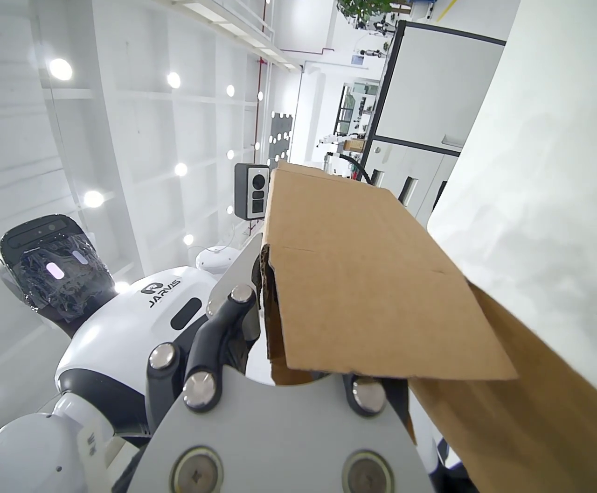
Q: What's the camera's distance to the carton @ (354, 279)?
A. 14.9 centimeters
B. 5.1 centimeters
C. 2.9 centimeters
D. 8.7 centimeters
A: D. 8.7 centimeters
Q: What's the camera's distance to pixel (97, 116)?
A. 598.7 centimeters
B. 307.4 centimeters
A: B. 307.4 centimeters
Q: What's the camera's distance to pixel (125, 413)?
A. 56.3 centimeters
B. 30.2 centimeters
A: B. 30.2 centimeters
